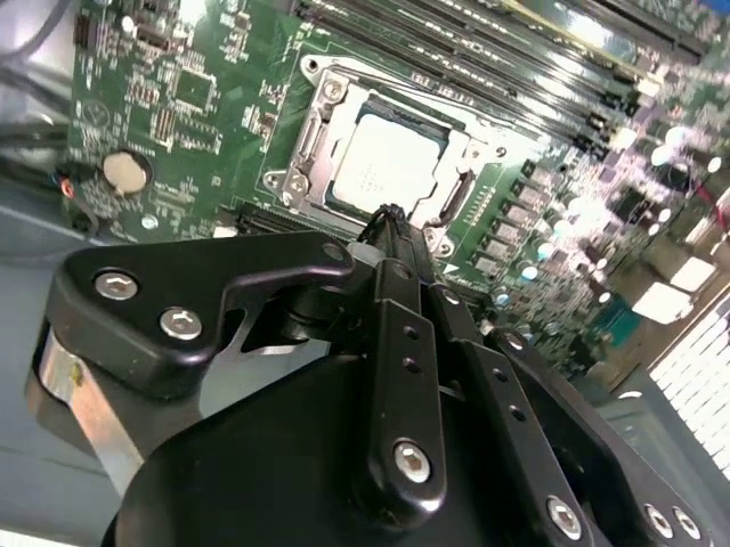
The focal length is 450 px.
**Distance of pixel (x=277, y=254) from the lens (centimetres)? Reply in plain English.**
The range from the camera to pixel (x=277, y=254) is 10.3 cm.

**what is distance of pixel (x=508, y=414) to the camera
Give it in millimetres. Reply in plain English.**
Pixel (x=508, y=414) is at a depth of 84 mm.

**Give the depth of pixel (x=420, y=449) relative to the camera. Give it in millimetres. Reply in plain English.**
Measured from the camera, pixel (x=420, y=449) is 67 mm away.

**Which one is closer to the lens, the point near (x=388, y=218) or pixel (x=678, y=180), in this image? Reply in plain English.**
When the point near (x=388, y=218) and pixel (x=678, y=180) are compared by distance to the camera, the closer is the point near (x=388, y=218).

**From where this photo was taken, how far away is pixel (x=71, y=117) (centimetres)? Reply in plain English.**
Pixel (x=71, y=117) lies at roughly 20.8 cm from the camera.

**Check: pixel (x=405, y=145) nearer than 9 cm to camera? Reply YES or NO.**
NO

